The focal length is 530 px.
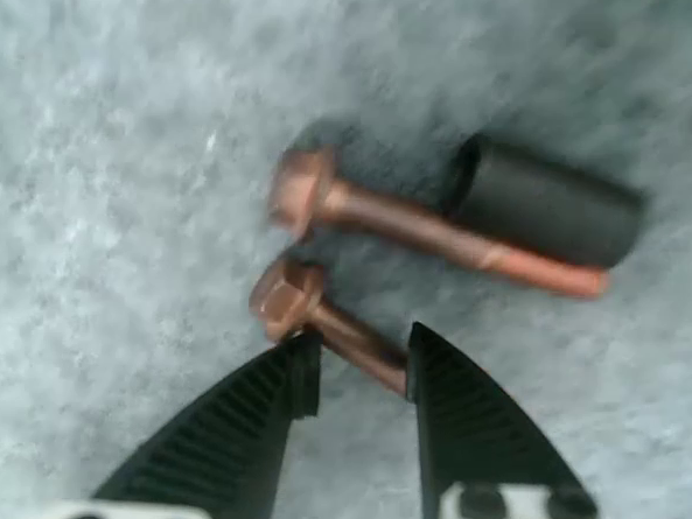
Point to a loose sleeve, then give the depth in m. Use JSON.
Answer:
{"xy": [546, 203], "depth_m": 0.097}

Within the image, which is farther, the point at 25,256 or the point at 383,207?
the point at 25,256

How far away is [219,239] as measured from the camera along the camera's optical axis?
0.120 m

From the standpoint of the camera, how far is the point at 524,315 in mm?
127

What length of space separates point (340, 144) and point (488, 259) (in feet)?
0.127

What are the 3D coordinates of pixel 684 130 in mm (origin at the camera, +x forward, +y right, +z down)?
(105, 67, -26)

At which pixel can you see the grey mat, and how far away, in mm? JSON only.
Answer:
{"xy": [110, 151], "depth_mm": 110}

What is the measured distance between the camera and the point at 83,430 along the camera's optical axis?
152 mm

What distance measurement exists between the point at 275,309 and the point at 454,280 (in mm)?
42

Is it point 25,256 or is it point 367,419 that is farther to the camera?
point 367,419

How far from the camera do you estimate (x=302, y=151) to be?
0.109m

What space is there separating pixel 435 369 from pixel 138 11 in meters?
0.091

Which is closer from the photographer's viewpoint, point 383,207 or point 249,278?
point 383,207

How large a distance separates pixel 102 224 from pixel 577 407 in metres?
0.128

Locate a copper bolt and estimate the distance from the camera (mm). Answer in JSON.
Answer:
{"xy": [320, 318], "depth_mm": 123}

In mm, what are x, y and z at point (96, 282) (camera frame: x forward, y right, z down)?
(127, -60, 6)

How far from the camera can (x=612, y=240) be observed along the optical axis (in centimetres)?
9.9

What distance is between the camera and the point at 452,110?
10.4 cm

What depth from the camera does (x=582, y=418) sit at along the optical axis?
143mm

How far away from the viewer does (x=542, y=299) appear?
0.125 metres
